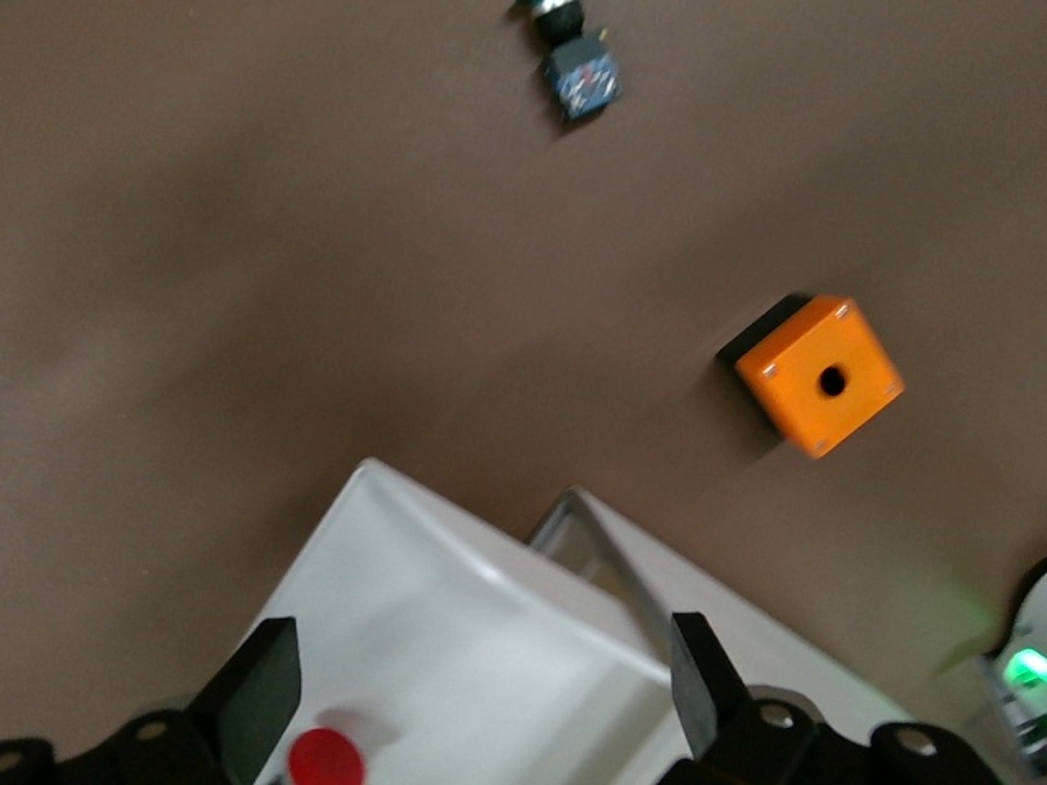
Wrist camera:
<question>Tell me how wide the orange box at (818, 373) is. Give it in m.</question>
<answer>0.083 m.</answer>
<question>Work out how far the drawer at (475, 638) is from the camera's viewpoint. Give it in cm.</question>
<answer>30.0 cm.</answer>
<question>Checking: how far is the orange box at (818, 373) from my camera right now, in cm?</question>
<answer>40.0 cm.</answer>
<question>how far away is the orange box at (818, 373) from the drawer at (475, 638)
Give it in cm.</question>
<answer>26.6 cm.</answer>
